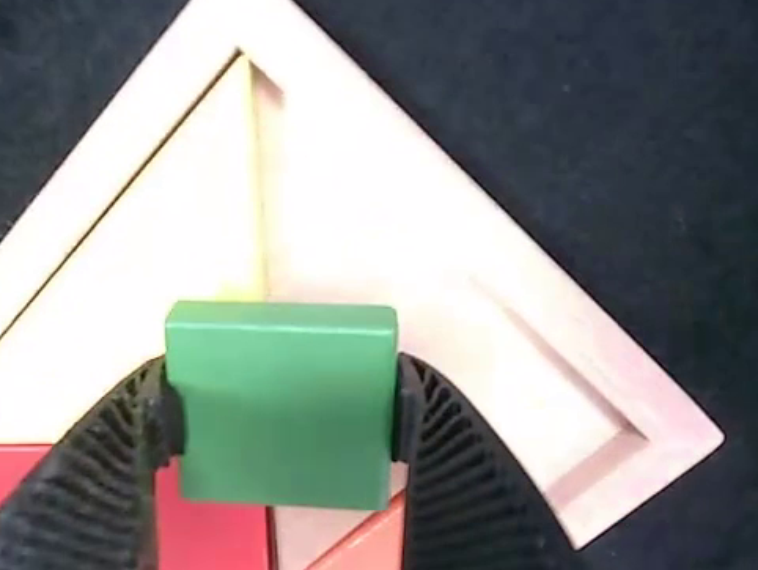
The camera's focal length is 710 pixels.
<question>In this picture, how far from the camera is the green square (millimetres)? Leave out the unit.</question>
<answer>119</answer>
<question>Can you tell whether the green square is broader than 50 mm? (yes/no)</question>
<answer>No</answer>
